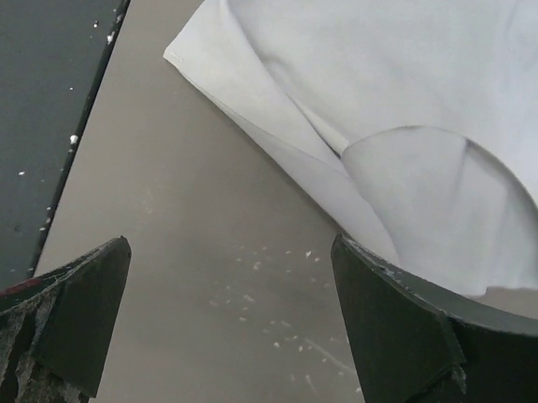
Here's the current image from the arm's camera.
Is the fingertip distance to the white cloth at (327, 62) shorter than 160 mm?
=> yes
